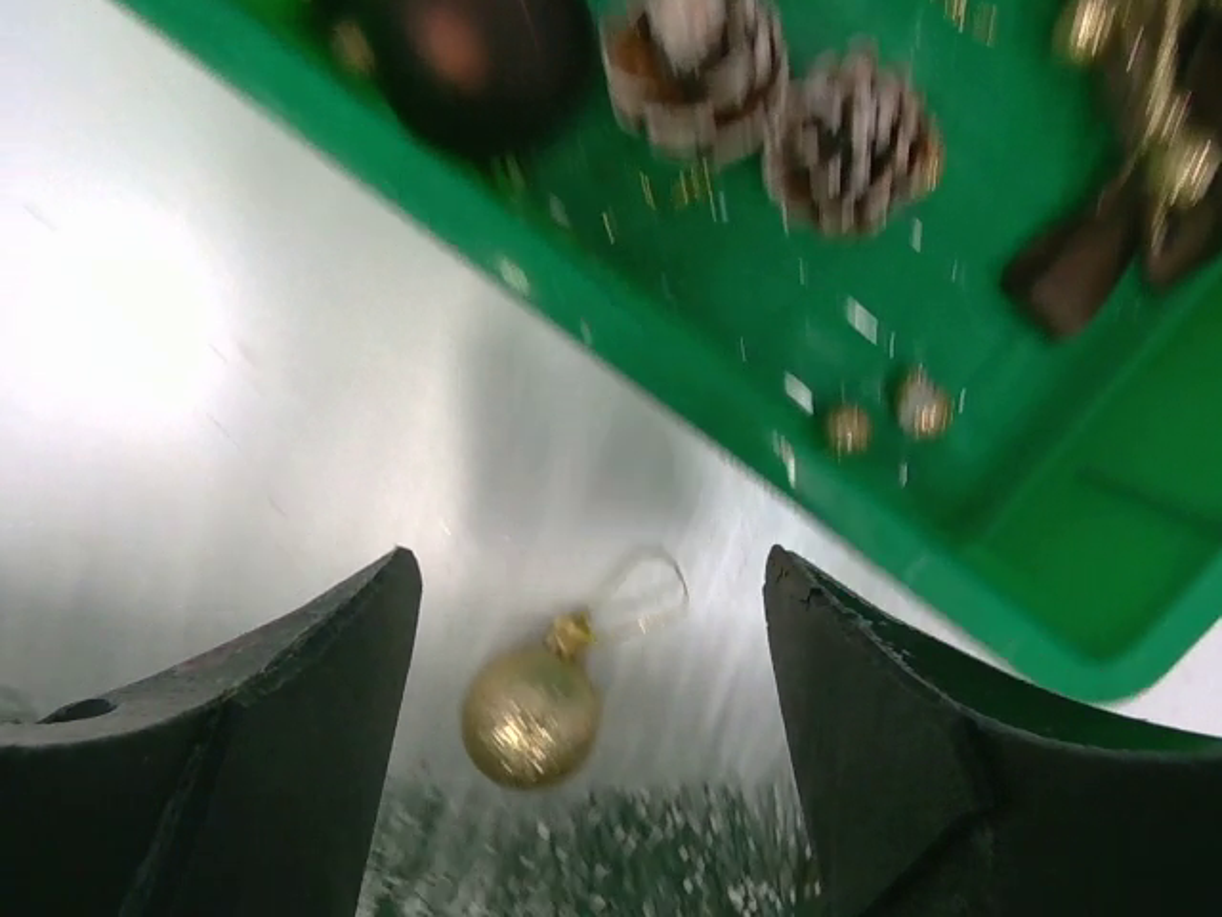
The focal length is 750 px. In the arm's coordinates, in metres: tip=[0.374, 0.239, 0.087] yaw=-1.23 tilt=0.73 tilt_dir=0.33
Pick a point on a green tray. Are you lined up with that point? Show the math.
Green tray: pixel (1037, 524)
Where the gripper would land if lowered straight down: (591, 505)
Error right in the picture ≈ 0.118 m
Error up in the picture ≈ -0.002 m
Picture right, in the arm's axes = (cos(yaw), sin(yaw)) = (cos(-1.23), sin(-1.23)) = (0.334, -0.942)
Picture up, in the arm's axes = (-sin(yaw), cos(yaw)) = (0.942, 0.334)
Move = error right × picture right + error up × picture up = 0.118 × (0.334, -0.942) + (-0.002) × (0.942, 0.334) = (0.038, -0.112) m
New position = tip + move = (0.374, 0.239) + (0.038, -0.112) = (0.412, 0.127) m
Distance to move = √(0.038² + (-0.112)²) = 0.118 m
Lined up (within 0.02 m)? 0.118 ≥ 0.02, so no
